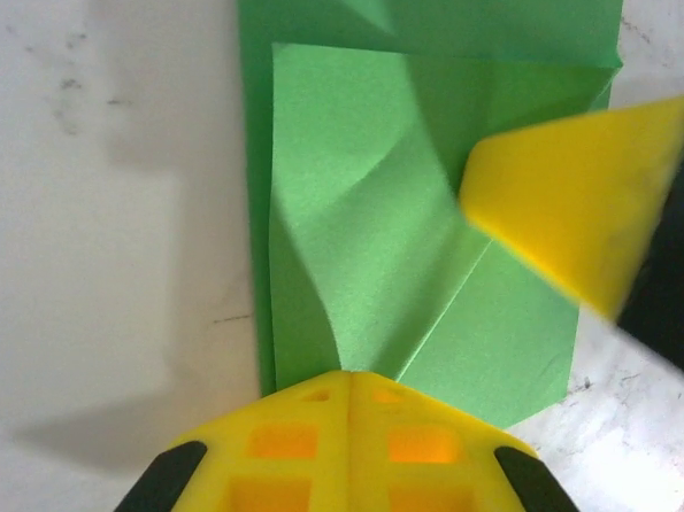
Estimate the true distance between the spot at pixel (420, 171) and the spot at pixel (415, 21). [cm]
2.7cm
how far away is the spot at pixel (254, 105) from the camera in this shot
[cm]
6.9cm
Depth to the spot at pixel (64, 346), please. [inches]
2.5in
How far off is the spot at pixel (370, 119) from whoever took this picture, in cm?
7.9cm
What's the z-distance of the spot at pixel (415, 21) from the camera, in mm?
81mm
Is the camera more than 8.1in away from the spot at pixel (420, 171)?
nope
